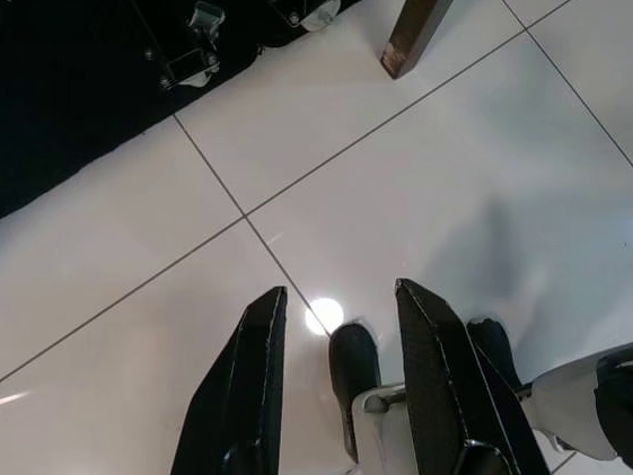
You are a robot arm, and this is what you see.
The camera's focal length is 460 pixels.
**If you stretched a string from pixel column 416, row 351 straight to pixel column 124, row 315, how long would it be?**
It's about 644 mm.

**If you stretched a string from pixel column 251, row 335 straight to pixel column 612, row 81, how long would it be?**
It's about 970 mm.

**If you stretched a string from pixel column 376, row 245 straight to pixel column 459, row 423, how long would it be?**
It's about 641 mm.

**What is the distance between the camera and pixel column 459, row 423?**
About 70 mm.

